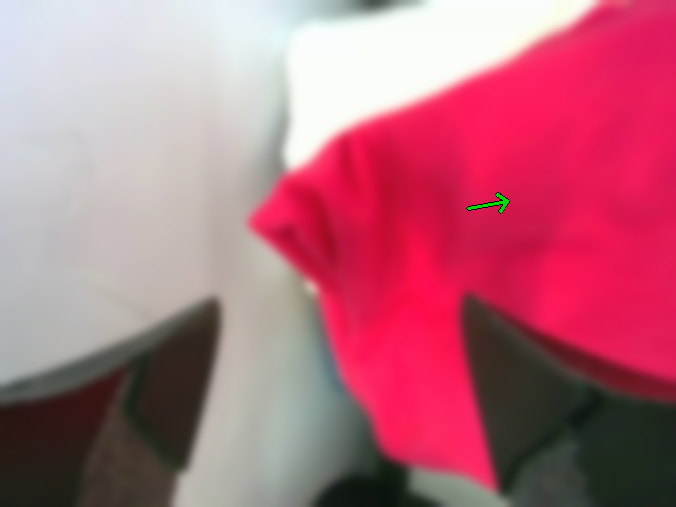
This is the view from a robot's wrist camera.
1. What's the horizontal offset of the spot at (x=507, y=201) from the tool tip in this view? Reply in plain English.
71 mm right, roughly.
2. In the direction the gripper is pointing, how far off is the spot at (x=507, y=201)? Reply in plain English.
49 mm in the pointing direction.
